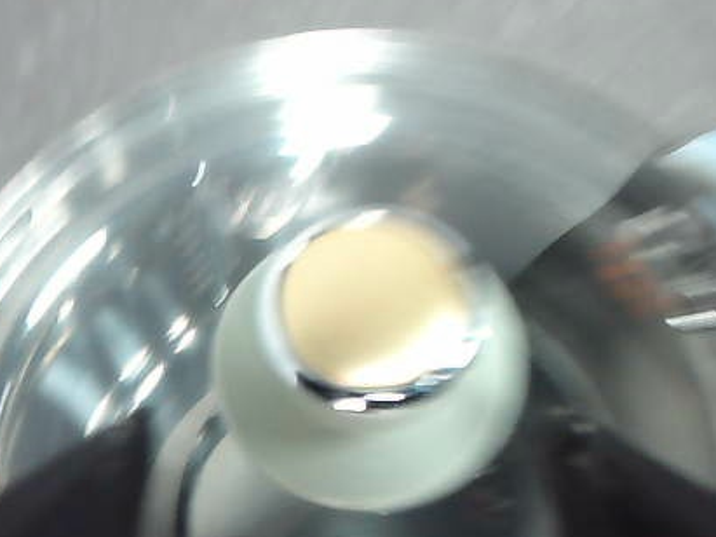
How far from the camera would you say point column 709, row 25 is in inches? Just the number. 20.4
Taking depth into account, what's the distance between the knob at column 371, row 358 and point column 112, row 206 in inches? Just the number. 5.2
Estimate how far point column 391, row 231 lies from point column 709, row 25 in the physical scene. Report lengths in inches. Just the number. 16.7
